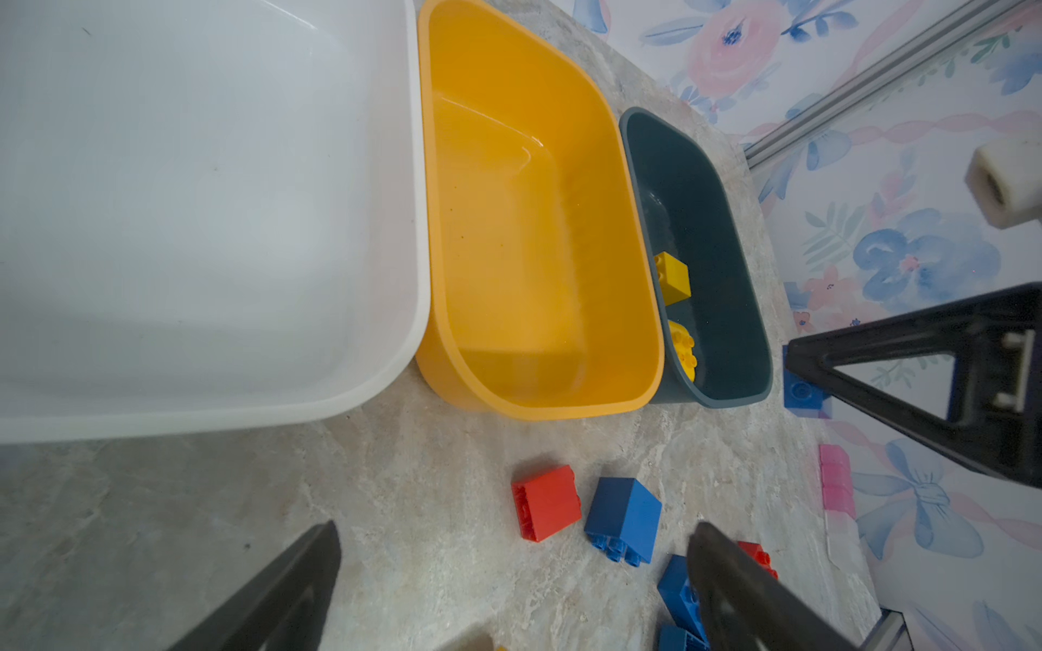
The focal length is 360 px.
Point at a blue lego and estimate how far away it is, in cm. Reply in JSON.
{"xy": [620, 530], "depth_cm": 22.9}
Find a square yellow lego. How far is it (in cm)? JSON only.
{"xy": [674, 281], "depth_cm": 33.7}
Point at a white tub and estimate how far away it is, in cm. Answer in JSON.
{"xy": [215, 272], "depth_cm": 16.8}
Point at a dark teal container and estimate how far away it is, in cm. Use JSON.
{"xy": [678, 188], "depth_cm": 39.7}
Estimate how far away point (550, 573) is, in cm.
22.7
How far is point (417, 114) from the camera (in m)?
0.18
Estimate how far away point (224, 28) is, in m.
0.20
